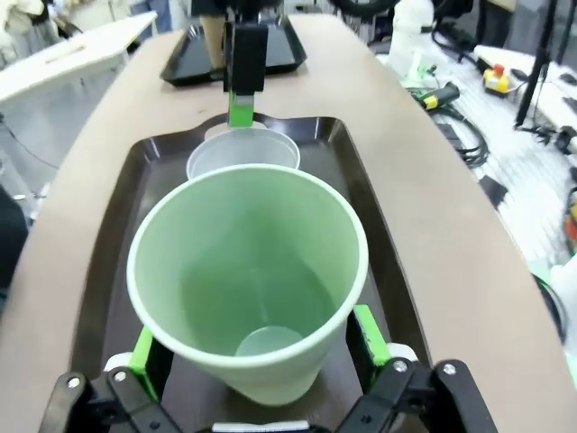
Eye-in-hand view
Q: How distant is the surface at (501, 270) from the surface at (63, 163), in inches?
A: 24.7 inches
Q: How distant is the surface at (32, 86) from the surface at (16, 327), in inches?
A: 42.2 inches
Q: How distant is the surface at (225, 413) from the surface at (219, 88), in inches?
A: 20.3 inches
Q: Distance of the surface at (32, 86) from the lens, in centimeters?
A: 87.9 centimeters
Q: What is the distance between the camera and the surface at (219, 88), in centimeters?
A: 55.1 centimeters
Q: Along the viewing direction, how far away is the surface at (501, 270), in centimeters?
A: 28.3 centimeters
